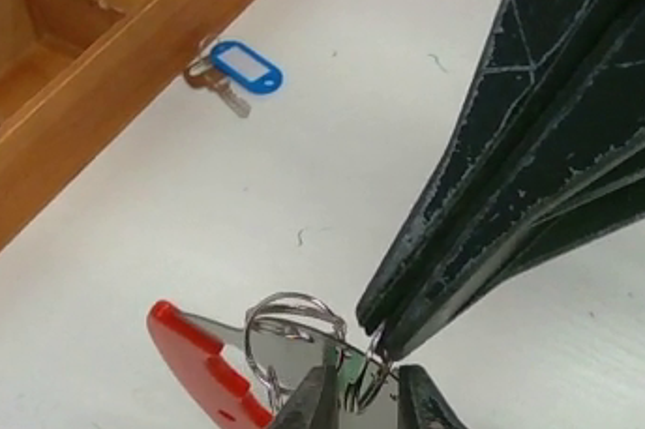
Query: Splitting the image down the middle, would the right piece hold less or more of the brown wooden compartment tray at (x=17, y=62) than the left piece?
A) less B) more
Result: A)
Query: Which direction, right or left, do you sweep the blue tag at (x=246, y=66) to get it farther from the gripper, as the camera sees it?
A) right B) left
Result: B)
